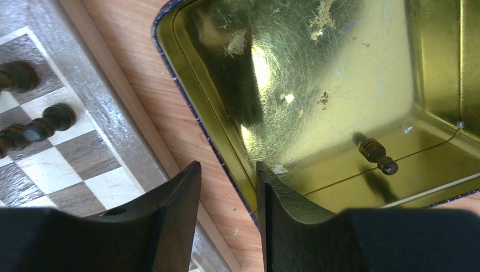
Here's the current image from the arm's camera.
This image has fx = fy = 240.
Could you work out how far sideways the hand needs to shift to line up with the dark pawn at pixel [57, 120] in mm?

Left 95 millimetres

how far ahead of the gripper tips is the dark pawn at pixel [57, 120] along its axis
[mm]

Around 12 millimetres

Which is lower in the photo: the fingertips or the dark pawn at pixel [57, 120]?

The fingertips

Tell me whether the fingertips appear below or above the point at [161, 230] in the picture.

Above

